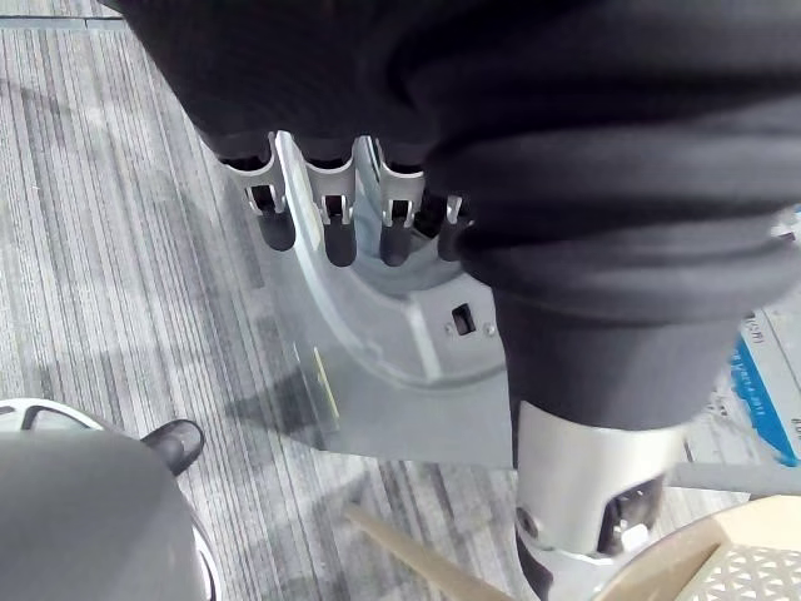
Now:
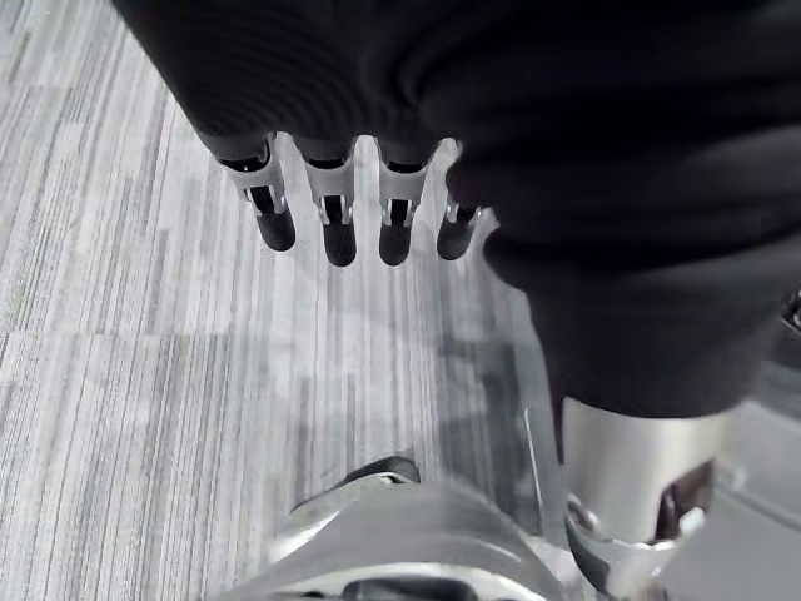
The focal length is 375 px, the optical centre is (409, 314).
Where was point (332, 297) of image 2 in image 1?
[52, 265]
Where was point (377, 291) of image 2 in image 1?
[114, 250]
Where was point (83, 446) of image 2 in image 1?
out of view
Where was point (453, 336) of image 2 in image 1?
[219, 285]
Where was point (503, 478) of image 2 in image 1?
[289, 409]
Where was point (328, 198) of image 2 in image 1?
on the gripper
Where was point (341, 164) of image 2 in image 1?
on the gripper
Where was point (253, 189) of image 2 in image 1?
on the gripper
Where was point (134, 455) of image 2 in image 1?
out of view
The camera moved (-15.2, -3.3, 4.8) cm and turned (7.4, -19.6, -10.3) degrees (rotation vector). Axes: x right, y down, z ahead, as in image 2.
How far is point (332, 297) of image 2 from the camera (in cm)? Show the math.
Match in image 1: (52, 265)
Lens distortion: small
Corrected for the turn = (52, 265) rotated by (-7.4, 19.6, 10.3) degrees = (252, 279)
Shift in x = 252 - 332 = -80 px
Pixels from centre = 252 - 409 = -157 px
Depth = (focal length * move right - pixels from centre * move ahead) / shift = (375 * (-15.2) - (-157) * 4.8) / (-80) = (-5700 - (-753.6)) / (-80) = -4946.4 / (-80) = 61.8 cm
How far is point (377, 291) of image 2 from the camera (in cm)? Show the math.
Match in image 1: (114, 250)
Lens distortion: small
Corrected for the turn = (114, 250) rotated by (-7.4, 19.6, 10.3) degrees = (294, 274)
Shift in x = 294 - 377 = -83 px
Pixels from centre = 294 - 409 = -115 px
Depth = (focal length * move right - pixels from centre * move ahead) / shift = (375 * (-15.2) - (-115) * 4.8) / (-83) = (-5700 - (-552)) / (-83) = -5148 / (-83) = 62.0 cm
